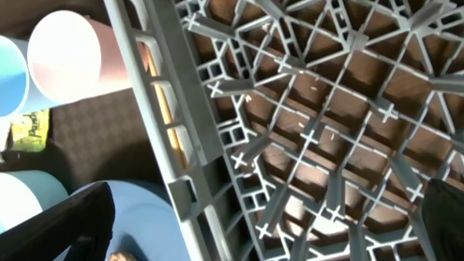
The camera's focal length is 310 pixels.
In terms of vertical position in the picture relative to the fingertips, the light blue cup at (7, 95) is further up.
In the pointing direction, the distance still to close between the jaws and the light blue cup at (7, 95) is 8 inches.
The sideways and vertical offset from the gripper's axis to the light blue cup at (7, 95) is 10 inches left and 2 inches down.
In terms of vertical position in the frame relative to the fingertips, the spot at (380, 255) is further down.
